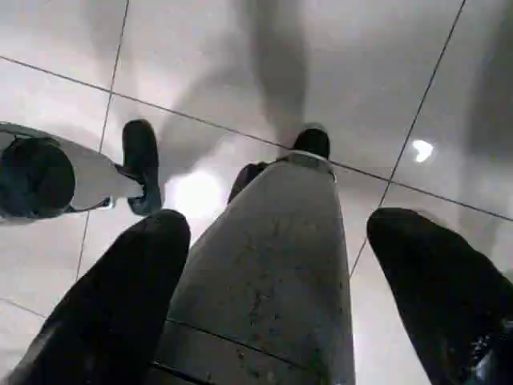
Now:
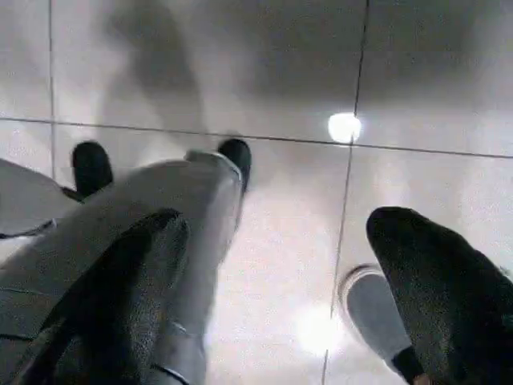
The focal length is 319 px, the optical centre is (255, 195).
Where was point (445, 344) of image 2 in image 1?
on the gripper
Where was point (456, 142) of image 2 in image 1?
[508, 205]
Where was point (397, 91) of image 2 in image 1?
[449, 134]
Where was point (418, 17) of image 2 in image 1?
[498, 53]
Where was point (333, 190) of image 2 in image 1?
[352, 221]
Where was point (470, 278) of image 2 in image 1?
on the gripper
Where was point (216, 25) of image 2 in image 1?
[268, 28]
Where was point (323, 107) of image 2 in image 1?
[361, 134]
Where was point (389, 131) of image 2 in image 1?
[429, 175]
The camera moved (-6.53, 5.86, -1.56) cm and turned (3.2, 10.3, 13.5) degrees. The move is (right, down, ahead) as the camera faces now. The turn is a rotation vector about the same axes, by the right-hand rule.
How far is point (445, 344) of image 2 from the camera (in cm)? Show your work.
Same point in image 1: it moves with the camera, so can't triangulate
Depth by eye ~ 6.8 cm
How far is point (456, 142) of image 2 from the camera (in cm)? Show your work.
Same point in image 1: (508, 205)
Lens distortion: small
Without the rotation = (508, 205) rotated by (-3.2, -10.3, -13.5) degrees = (424, 174)
Parallax in x = 424 - 456 = -32 px
Pixels from centre = 424 - 255 = 169 px
Depth = (focal length * move right - pixels from centre * move ahead) / parallax = (319 * (-6.53) - 169 * (-1.56)) / (-32) = (-2083.07 - (-263.64)) / (-32) = -1819.43 / (-32) = 56.9 cm
